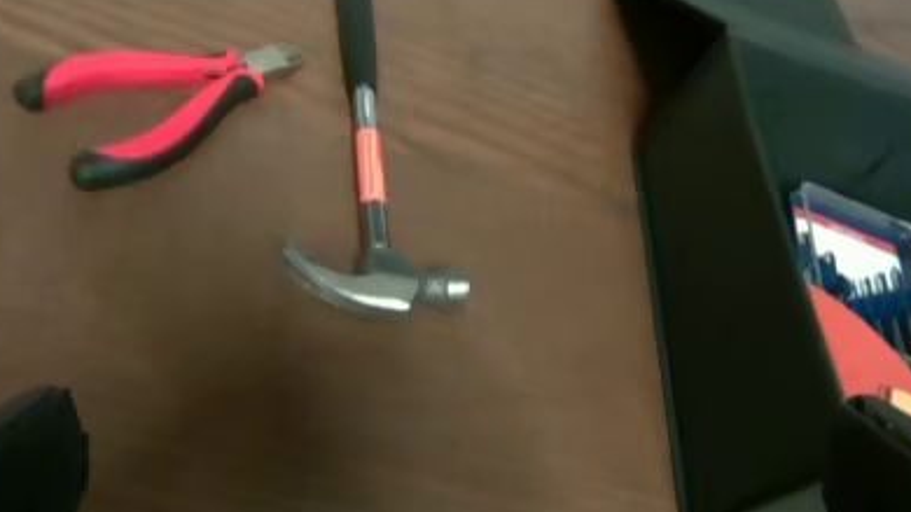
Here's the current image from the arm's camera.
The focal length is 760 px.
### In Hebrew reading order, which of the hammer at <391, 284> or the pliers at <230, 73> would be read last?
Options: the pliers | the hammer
the pliers

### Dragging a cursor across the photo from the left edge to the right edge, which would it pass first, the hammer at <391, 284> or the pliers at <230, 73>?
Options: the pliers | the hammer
the pliers

